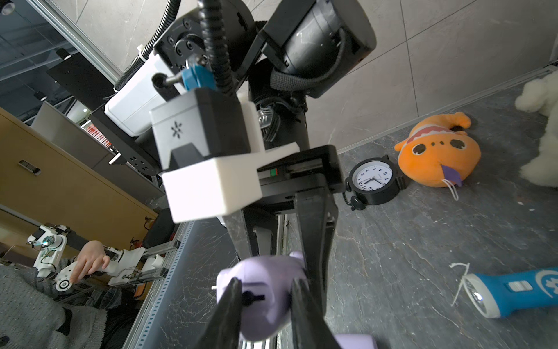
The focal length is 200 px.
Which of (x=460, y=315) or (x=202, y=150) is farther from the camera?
(x=460, y=315)

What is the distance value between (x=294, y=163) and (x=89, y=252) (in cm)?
91.9

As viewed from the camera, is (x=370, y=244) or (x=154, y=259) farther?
(x=154, y=259)

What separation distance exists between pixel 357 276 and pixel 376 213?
135mm

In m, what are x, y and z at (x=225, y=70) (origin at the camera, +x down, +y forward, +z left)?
(-0.047, 0.095, 0.021)

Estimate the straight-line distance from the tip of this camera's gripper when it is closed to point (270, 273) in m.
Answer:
0.012

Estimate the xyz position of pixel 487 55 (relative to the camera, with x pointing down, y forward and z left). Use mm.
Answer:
(-268, 473, -530)

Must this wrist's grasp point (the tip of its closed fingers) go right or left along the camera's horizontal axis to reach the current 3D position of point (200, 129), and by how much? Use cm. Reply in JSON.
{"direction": "left", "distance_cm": 2.7}

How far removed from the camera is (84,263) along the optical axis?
0.689m

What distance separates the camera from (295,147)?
0.145 meters

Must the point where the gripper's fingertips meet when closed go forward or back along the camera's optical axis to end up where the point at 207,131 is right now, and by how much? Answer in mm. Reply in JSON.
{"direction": "back", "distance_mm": 19}

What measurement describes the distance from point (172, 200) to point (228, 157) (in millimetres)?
29

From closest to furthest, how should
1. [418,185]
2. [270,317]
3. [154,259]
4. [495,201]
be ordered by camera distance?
[270,317] < [495,201] < [418,185] < [154,259]

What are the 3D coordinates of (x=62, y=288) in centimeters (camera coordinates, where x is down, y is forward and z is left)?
(34.2, 63.0, 66.6)

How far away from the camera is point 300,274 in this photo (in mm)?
128

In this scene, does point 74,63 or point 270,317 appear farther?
point 74,63

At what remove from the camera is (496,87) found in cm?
48.9

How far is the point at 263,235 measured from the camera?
181 millimetres

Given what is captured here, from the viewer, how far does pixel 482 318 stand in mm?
264

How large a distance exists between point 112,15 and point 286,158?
67.3 centimetres

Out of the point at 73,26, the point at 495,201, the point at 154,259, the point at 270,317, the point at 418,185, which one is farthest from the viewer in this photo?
the point at 154,259

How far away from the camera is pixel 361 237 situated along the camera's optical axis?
1.377 feet

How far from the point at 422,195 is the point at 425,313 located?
20.5 centimetres

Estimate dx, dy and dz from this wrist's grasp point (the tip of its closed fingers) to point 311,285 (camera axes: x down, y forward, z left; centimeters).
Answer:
(1.9, 3.7, -2.9)

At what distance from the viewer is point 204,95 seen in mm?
77

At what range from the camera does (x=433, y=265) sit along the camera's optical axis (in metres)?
0.324

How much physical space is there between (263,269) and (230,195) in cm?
5.3
